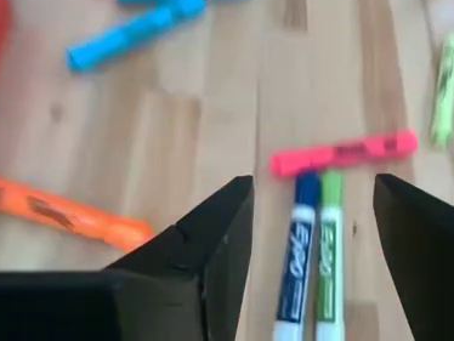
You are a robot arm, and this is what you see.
what correction lines the end effector up with the blue marker at (x=294, y=267)? horizontal and vertical
Answer in meters. Positive means right and down.
=> -0.002, 0.117
With respect to the gripper, is the pink marker at (x=393, y=146) located on the left or on the right?
=> right
In the direction the gripper is pointing, how far off is the blue marker at (x=294, y=267) in meters?
=> 0.111
I'm aiming for the green marker at (x=442, y=129): left or right from here?
=> right
